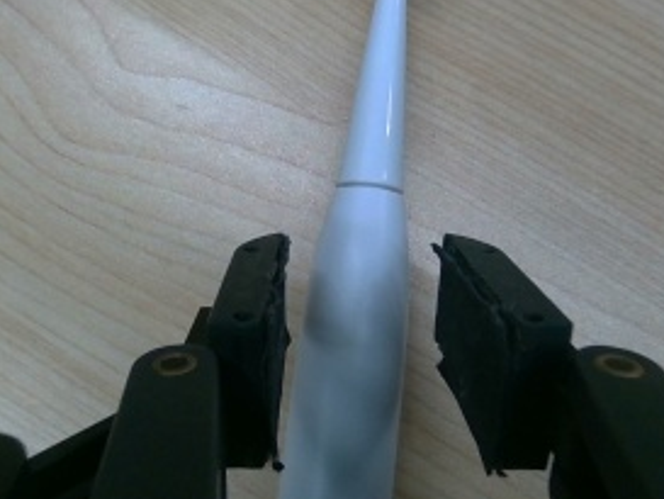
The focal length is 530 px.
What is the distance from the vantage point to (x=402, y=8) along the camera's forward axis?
0.389 ft

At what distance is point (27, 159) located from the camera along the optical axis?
0.14 meters

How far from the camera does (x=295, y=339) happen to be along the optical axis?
119mm

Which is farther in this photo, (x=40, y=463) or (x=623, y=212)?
(x=623, y=212)

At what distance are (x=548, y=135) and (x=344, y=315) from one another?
7.8 cm

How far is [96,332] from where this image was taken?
0.14 m

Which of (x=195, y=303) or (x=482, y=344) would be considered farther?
(x=195, y=303)

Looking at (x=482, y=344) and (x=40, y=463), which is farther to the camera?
(x=482, y=344)

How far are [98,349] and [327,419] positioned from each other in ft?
0.24

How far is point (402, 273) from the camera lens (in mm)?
99

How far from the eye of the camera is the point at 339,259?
9.7 centimetres

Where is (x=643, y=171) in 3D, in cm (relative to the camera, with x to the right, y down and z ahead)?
(7.7, -1.9, 13.3)

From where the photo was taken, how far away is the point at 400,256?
0.10 m

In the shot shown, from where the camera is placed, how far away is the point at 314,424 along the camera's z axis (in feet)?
0.30

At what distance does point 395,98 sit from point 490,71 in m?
0.04

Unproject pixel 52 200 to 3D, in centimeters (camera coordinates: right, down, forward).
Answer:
(-7.5, -1.3, 13.9)

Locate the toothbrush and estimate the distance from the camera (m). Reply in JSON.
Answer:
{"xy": [363, 268], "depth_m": 0.095}

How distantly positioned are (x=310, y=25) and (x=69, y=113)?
0.07 meters
